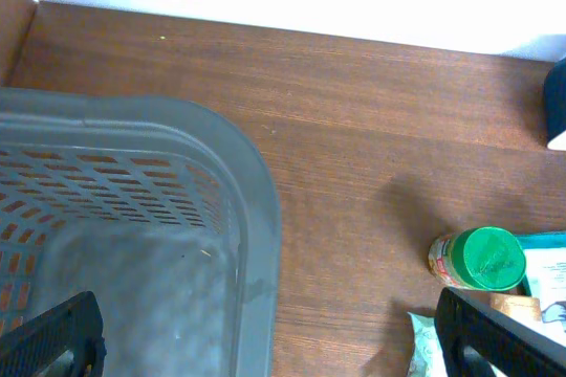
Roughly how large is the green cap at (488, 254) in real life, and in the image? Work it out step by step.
Real size ~ 6.4 cm
Edges: (488, 227), (488, 289)
Apparent size = 289 - 227 = 62 px
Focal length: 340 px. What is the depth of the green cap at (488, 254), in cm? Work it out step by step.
Depth = focal length * real size / apparent size = 340 * 6.4 / 62 = 35.1 cm
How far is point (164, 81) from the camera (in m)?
0.50
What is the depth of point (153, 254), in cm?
40.6
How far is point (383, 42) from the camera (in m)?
0.52
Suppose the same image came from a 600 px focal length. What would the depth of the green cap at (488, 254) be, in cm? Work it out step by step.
Depth = focal length * real size / apparent size = 600 * 6.4 / 62 = 61.9 cm
